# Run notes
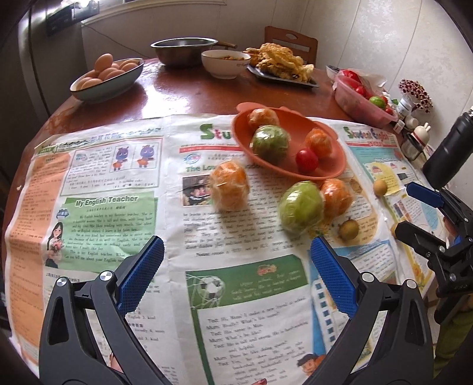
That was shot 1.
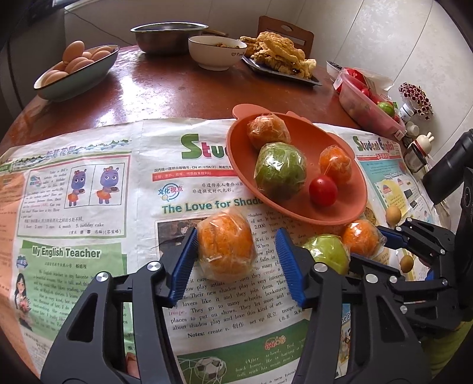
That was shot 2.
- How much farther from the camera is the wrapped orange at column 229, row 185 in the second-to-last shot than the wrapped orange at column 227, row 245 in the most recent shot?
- 5.5 cm.
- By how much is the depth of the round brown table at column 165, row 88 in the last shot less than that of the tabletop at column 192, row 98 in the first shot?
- 6.9 cm.
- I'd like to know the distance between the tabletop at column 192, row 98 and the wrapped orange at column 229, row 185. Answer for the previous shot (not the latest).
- About 23.2 cm.
